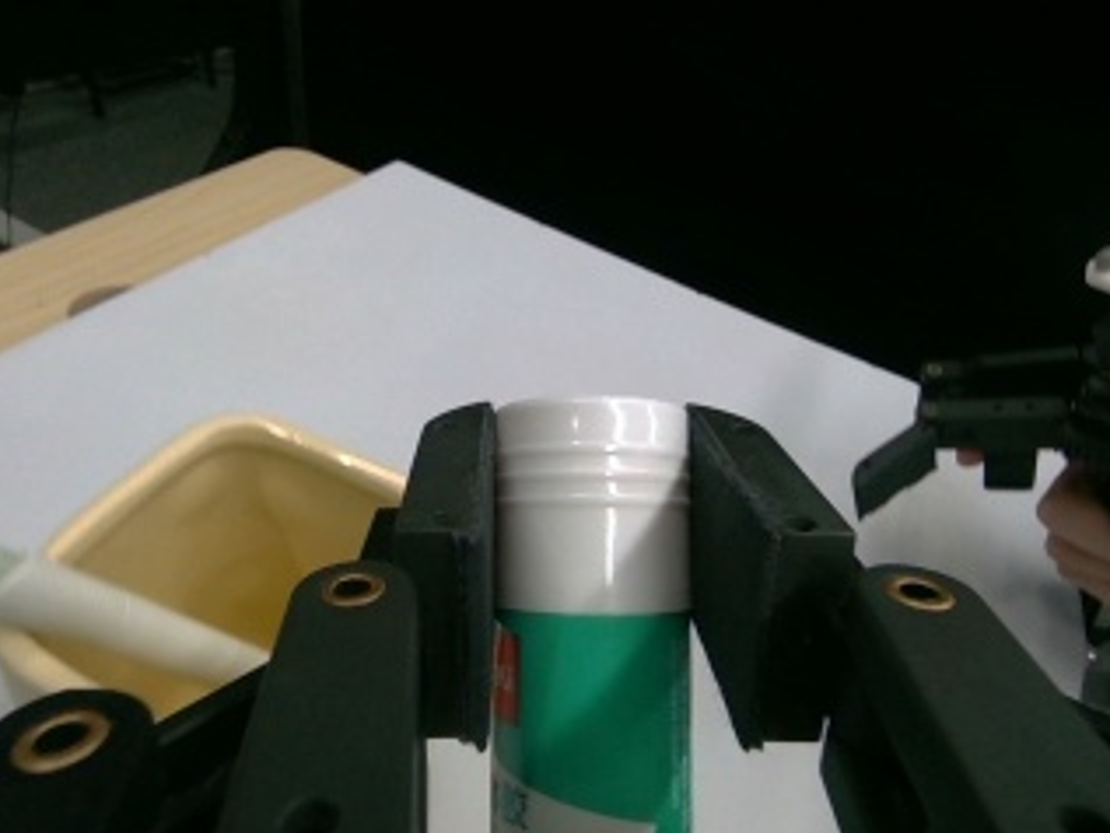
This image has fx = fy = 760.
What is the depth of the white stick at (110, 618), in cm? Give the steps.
True span: about 1.1 cm
Edges: (102, 646), (120, 589)
Apparent span = sqrt((120 - 102)^2 + (646 - 589)^2) = 60 px
Depth = focal length * true span / apparent span = 760 * 1.1 / 60 = 13.9 cm
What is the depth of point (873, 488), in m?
0.29
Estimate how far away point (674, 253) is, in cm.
122.5
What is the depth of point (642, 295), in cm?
50.5
